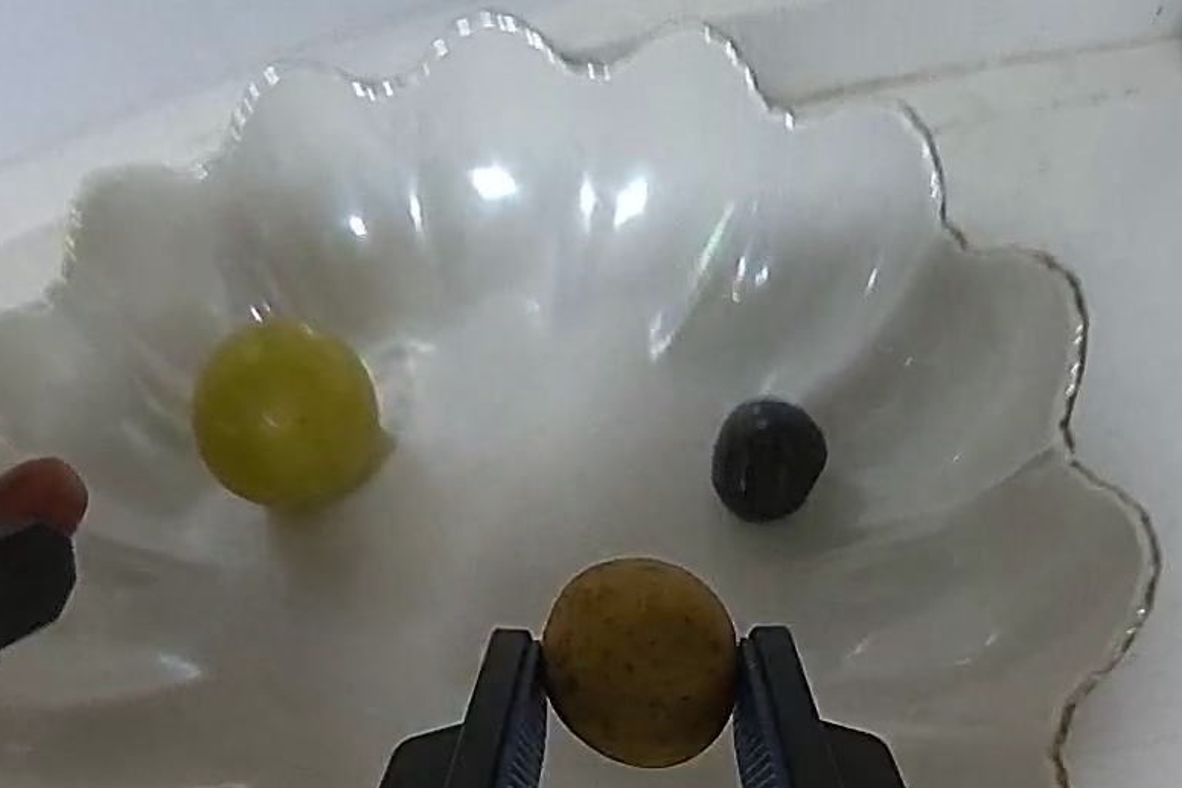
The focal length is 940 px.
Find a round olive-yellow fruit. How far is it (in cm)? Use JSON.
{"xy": [637, 643], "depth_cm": 11.4}
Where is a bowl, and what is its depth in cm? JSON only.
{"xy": [561, 265], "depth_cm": 26.5}
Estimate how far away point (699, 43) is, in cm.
24.2
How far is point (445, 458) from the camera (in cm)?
24.8
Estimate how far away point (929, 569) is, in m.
0.192
